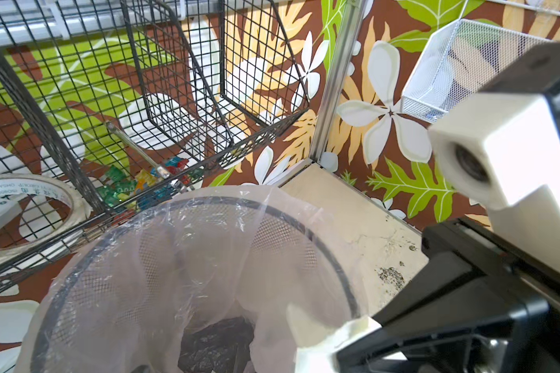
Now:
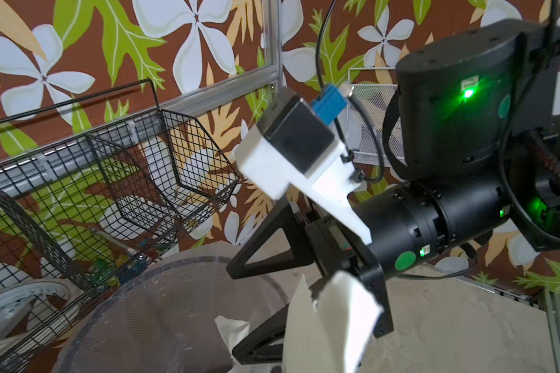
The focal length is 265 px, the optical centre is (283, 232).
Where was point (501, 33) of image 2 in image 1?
moved
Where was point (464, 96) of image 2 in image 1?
out of view
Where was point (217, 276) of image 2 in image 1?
[260, 229]
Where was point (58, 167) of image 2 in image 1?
[72, 19]
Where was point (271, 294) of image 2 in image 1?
[327, 272]
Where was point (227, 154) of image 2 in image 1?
[281, 73]
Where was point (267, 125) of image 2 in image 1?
moved
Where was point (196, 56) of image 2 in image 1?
out of view
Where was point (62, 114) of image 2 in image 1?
out of view
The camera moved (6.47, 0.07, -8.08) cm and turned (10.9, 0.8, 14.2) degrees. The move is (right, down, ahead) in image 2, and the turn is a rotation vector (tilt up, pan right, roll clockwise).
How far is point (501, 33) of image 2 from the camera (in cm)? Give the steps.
Same point in image 1: it moved, so can't triangulate
Estimated depth ≈ 12.8 cm
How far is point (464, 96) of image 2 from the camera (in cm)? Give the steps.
Same point in image 1: out of view, so can't triangulate
Estimated depth ≈ 13.0 cm
